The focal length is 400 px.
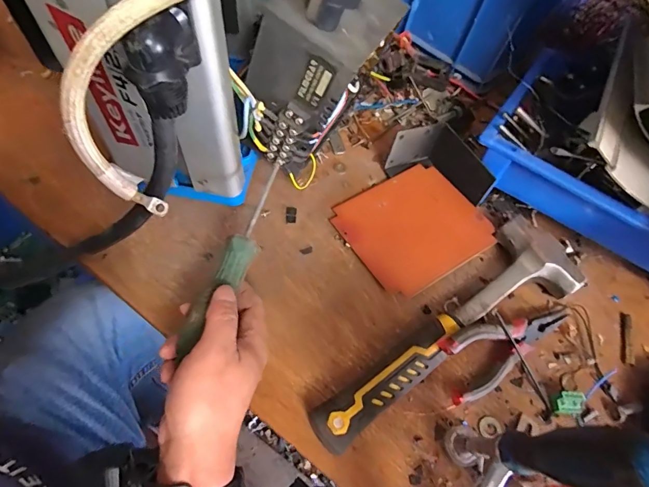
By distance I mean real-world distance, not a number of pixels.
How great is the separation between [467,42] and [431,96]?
8.1 centimetres

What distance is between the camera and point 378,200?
0.437 meters

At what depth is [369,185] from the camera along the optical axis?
454mm

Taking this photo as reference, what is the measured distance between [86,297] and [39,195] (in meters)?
0.201

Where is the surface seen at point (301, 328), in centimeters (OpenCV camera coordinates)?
(-2.1, 7.7, 36.1)

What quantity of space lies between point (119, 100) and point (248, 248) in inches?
5.90

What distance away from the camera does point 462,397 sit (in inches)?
13.32

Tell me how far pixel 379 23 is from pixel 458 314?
0.875 feet

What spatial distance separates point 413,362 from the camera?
33.4 centimetres

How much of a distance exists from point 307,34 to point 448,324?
26.8 cm

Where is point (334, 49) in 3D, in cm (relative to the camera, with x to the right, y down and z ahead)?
(0.8, -14.9, 30.4)

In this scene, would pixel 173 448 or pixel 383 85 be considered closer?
pixel 173 448

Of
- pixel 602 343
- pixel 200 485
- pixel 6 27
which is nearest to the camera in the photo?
pixel 200 485

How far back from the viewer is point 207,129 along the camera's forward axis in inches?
12.85

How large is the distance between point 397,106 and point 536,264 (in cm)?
26.0

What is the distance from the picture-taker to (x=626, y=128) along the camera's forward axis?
1.155 ft

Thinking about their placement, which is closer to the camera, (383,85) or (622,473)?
(622,473)

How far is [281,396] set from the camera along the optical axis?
32.9cm

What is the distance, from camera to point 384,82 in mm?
534

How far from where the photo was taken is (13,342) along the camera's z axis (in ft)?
1.691

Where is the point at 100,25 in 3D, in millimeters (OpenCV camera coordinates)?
(-117, -114, 207)

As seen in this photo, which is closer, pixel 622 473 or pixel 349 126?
pixel 622 473

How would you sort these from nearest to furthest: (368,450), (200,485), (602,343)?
1. (200,485)
2. (368,450)
3. (602,343)
